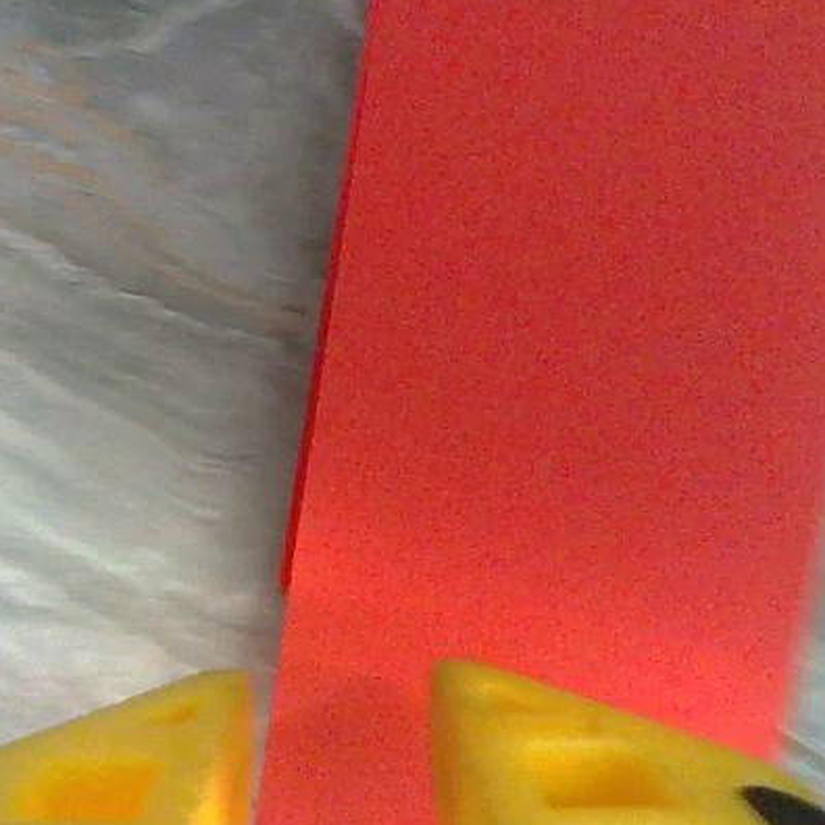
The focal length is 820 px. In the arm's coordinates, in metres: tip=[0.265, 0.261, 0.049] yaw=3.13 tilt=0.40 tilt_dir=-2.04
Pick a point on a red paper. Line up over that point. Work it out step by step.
Red paper: pixel (634, 105)
Where the gripper would land: (310, 628)
Gap right in the picture ≈ 0.051 m
Gap up in the picture ≈ 0.076 m
Picture right, in the arm's axes = (cos(yaw), sin(yaw)) = (cos(3.13), sin(3.13)) = (-1.000, 0.012)
Picture up, in the arm's axes = (-sin(yaw), cos(yaw)) = (-0.012, -1.000)
Move = gap right * picture right + gap up * picture up = 0.051 * (-1.000, 0.012) + 0.076 * (-0.012, -1.000) = (-0.052, -0.075) m
Target = tip + move = (0.265, 0.261) + (-0.052, -0.075) = (0.213, 0.186) m
Length of the move = sqrt((-0.052)^2 + (-0.075)^2) = 0.091 m
Already lined up (within 0.02 m)? 0.091 >= 0.02, so no
